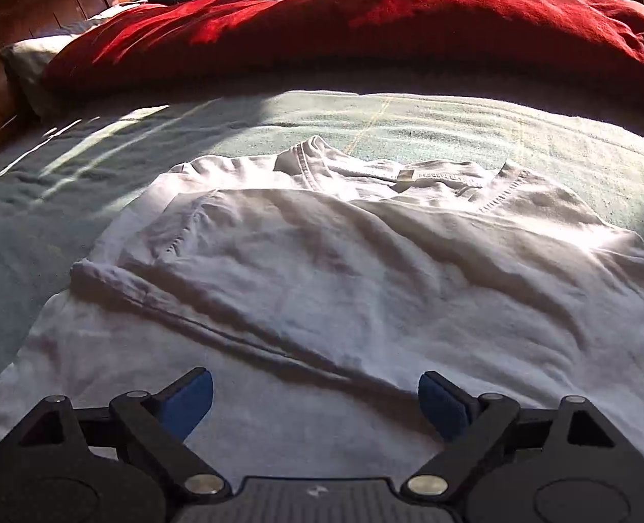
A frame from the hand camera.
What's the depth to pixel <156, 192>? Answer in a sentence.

Seen from the camera, pixel <156, 192> lies at a depth of 340 mm.

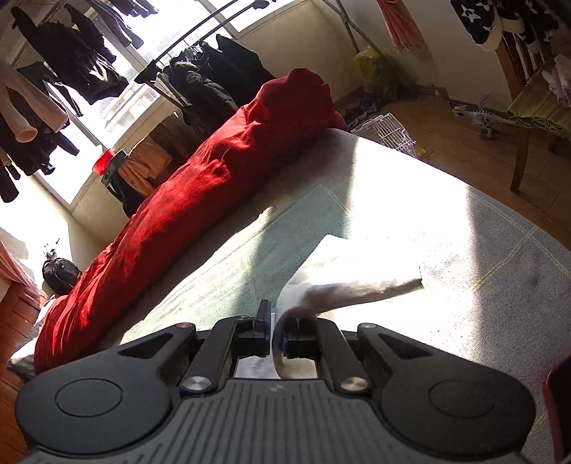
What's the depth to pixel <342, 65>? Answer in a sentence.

Seen from the camera, pixel <342, 65> lies at a depth of 1943 mm.

